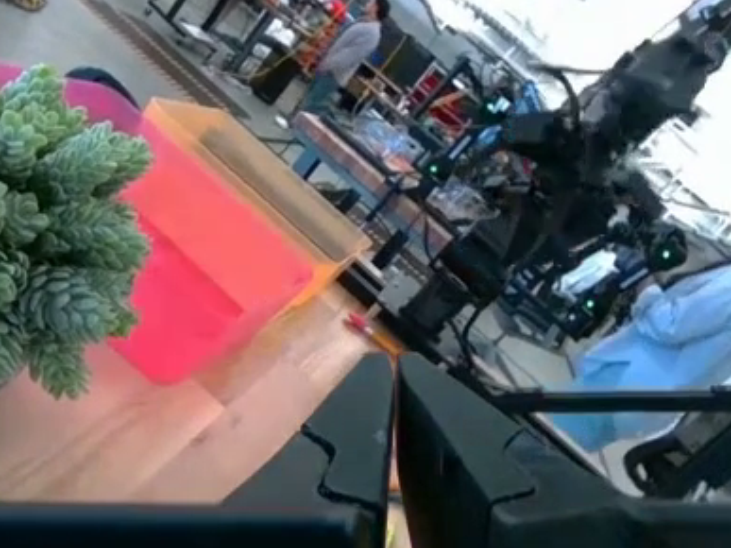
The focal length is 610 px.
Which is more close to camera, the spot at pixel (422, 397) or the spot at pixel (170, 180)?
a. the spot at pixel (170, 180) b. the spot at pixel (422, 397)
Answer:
b
